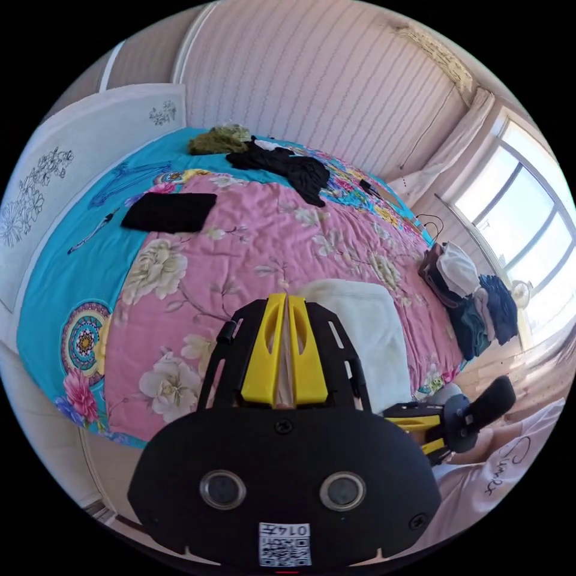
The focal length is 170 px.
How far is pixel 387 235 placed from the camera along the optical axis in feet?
2.463

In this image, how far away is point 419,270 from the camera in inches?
28.22

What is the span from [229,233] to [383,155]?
210.3cm

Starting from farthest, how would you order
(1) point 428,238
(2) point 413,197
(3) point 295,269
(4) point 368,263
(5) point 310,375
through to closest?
1. (2) point 413,197
2. (1) point 428,238
3. (4) point 368,263
4. (3) point 295,269
5. (5) point 310,375

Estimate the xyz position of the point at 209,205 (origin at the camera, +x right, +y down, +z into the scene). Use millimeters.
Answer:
(-260, -281, 458)

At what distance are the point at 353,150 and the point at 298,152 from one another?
77.7cm

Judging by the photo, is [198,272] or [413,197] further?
[413,197]

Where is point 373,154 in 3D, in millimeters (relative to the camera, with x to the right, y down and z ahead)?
(937, -1581, 1387)

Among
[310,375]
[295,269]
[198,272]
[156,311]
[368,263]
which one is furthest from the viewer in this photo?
[368,263]

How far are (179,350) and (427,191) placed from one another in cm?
264.4

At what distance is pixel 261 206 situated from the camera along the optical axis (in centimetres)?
53.6

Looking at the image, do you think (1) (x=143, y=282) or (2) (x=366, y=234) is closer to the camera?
(1) (x=143, y=282)

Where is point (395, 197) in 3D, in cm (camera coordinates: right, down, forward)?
(106.9, -98.5, 137.1)

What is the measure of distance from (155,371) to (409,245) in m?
1.199

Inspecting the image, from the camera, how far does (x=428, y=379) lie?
41.9 cm

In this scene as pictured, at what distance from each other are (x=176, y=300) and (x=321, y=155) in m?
1.766

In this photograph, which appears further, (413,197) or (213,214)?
(413,197)

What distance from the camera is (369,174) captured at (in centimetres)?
151.9

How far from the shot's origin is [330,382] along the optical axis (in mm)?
65

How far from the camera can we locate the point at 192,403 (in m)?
0.221

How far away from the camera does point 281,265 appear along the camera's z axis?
0.431m

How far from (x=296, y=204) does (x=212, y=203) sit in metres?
0.311

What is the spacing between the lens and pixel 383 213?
37.77 inches
